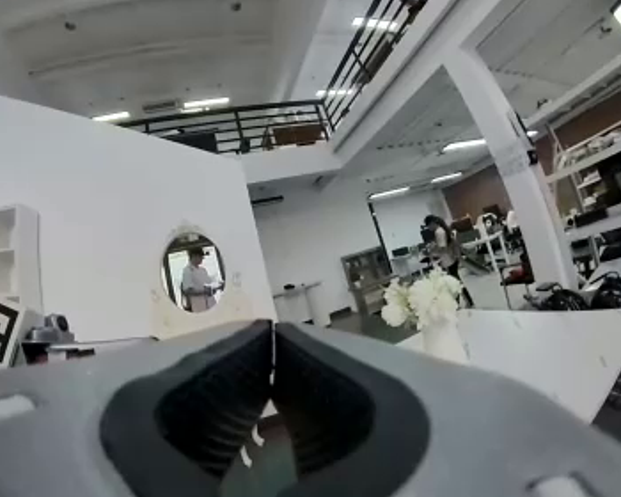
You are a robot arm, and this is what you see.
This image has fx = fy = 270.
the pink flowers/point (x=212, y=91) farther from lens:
not in frame
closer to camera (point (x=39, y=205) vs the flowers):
the flowers
